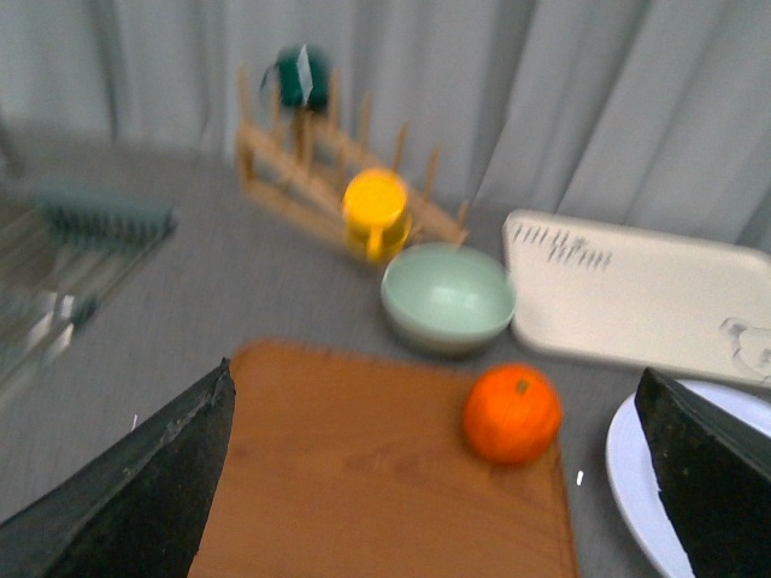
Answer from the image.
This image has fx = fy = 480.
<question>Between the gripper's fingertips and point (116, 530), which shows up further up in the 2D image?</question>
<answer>the gripper's fingertips</answer>
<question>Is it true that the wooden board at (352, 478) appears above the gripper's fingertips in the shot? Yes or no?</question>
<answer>no</answer>
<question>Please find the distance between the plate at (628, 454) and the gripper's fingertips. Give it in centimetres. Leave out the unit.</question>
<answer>36.6</answer>
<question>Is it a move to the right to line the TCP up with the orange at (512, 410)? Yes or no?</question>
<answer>yes</answer>
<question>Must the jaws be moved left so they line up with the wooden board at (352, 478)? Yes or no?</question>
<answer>yes</answer>
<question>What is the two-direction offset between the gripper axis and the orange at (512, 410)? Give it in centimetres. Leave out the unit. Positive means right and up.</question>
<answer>[8.7, -18.5]</answer>
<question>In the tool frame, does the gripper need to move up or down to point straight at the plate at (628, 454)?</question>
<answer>down</answer>
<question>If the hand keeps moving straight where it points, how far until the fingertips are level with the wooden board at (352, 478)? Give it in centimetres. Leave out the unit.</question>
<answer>17.5</answer>
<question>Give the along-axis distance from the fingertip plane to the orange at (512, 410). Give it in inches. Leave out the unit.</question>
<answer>7.5</answer>
